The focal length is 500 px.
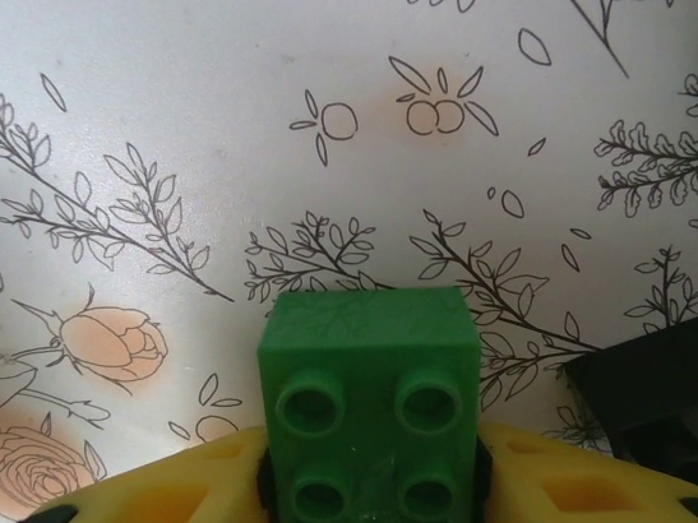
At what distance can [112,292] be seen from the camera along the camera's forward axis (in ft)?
0.29

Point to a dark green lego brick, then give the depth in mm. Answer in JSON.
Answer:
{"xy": [368, 412], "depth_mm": 74}

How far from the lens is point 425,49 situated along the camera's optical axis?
7.2 cm

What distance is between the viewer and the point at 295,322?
0.08 meters

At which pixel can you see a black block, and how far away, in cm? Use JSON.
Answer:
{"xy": [678, 392], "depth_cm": 7.5}

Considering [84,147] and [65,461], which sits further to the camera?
[65,461]

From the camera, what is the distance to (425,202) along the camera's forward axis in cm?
8.1

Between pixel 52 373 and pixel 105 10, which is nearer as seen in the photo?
pixel 105 10

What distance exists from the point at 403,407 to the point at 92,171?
0.201ft

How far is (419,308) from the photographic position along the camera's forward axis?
8.0 centimetres

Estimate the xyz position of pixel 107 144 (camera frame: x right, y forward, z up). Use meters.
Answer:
(-0.038, 0.080, 0.018)

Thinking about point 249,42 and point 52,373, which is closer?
point 249,42

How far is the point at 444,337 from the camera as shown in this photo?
72 millimetres

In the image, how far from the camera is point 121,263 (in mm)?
87

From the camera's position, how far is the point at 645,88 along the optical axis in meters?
0.07

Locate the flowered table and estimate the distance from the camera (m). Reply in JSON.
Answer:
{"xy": [213, 105], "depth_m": 0.077}

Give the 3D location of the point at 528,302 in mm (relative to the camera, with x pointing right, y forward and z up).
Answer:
(32, 86, -7)

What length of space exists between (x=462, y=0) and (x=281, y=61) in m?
0.03

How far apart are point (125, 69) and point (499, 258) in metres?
0.07

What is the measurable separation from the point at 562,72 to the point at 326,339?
0.174 feet
